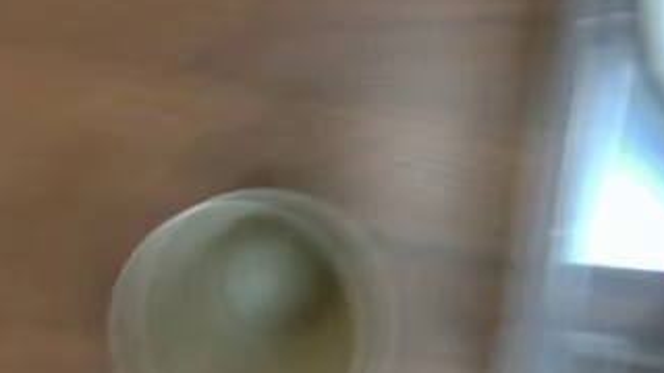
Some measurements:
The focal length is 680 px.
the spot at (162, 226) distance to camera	40.2 cm
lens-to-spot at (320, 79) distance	40.1 cm
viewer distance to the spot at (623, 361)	39.4 cm
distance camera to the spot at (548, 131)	39.7 cm
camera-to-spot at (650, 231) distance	39.3 cm
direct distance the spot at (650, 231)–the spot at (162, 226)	28.6 cm
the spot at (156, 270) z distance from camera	40.1 cm
